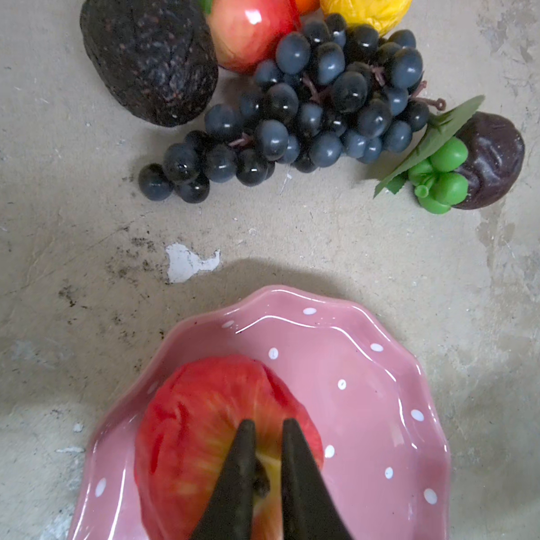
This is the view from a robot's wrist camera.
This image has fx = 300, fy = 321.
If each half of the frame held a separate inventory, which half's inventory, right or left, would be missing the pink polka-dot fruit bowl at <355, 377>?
left
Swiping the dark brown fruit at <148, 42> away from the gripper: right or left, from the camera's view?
left
